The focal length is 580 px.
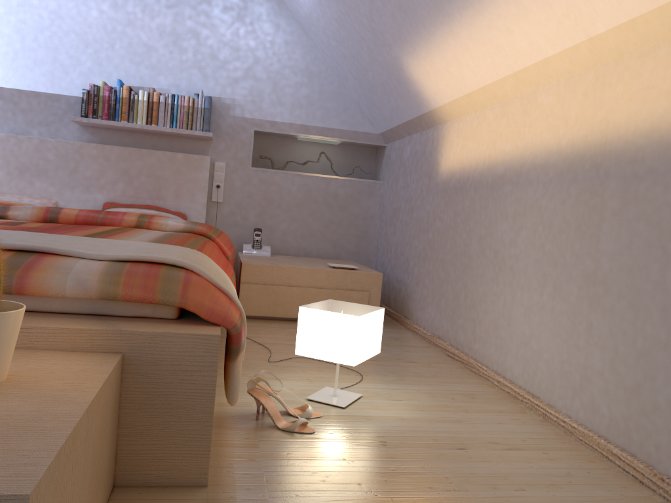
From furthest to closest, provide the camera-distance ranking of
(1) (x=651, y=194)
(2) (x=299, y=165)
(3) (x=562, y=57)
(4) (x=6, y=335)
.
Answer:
1. (2) (x=299, y=165)
2. (3) (x=562, y=57)
3. (1) (x=651, y=194)
4. (4) (x=6, y=335)

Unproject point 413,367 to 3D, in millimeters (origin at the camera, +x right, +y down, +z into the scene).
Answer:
(357, 527, 2650)

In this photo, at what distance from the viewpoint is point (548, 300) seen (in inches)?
84.3

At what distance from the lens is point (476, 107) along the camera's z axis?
9.41 ft

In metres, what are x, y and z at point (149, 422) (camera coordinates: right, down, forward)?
(-0.42, 0.39, 1.31)

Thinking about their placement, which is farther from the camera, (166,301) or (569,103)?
(569,103)

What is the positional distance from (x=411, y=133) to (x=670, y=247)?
2442 millimetres

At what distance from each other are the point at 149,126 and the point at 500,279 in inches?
102

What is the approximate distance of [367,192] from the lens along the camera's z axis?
4474mm

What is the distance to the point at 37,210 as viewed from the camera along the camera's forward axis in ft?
9.83

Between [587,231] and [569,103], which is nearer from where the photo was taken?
[587,231]

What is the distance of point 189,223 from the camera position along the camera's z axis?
10.6ft

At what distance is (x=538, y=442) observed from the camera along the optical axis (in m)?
1.83

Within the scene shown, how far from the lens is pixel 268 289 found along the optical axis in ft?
11.2

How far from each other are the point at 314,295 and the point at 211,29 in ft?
6.93

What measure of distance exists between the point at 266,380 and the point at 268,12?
3222mm

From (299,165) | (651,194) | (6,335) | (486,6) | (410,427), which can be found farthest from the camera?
(299,165)

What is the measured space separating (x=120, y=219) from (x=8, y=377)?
214 cm

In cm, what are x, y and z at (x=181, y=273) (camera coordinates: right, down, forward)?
(-39, 6, 146)

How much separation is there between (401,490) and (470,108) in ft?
6.79

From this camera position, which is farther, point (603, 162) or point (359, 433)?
point (603, 162)

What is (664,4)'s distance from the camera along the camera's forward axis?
159cm

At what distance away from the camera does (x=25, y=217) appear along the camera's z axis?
2973 millimetres
